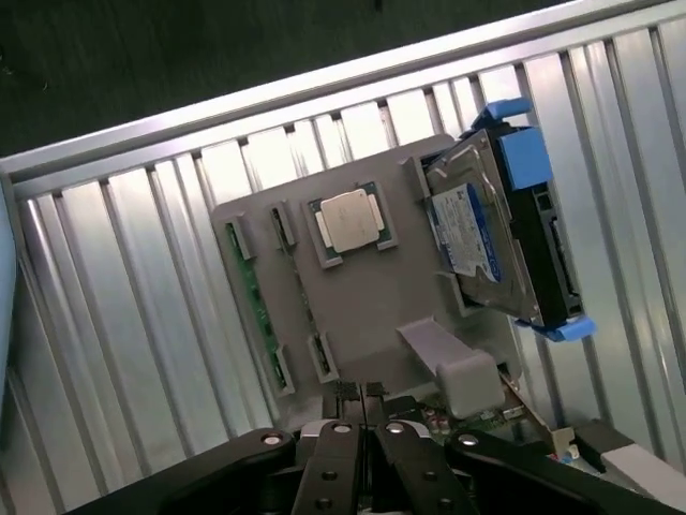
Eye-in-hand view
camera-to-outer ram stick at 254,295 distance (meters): 0.328
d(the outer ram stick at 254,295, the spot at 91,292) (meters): 0.143
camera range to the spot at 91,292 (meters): 0.350
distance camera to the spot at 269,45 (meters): 1.171
